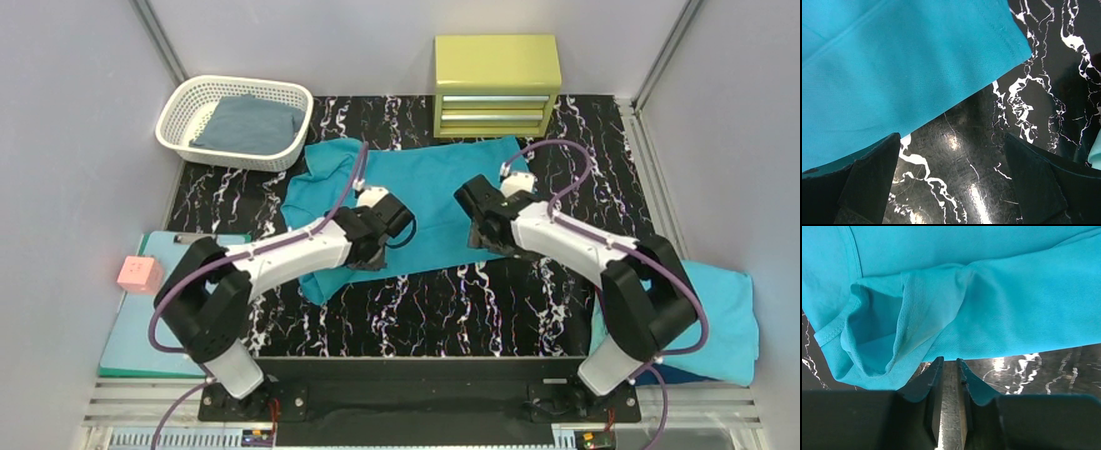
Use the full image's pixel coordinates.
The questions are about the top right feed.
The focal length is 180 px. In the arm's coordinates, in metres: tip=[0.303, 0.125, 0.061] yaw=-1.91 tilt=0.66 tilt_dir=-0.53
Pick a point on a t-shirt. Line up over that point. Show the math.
T-shirt: pixel (895, 60)
Where the gripper would land: (944, 121)
Error right in the picture ≈ -0.046 m
Error up in the picture ≈ 0.063 m
Picture right, in the arm's axes = (cos(yaw), sin(yaw)) = (cos(-1.91), sin(-1.91)) = (-0.333, -0.943)
Picture up, in the arm's axes = (-sin(yaw), cos(yaw)) = (0.943, -0.333)
Move = error right × picture right + error up × picture up = -0.046 × (-0.333, -0.943) + 0.063 × (0.943, -0.333) = (0.075, 0.022) m
New position = tip + move = (0.303, 0.125) + (0.075, 0.022) = (0.378, 0.147) m
Distance to move = √(0.075² + 0.022²) = 0.078 m
Lined up before the move (within 0.02 m)? 0.078 ≥ 0.02, so no
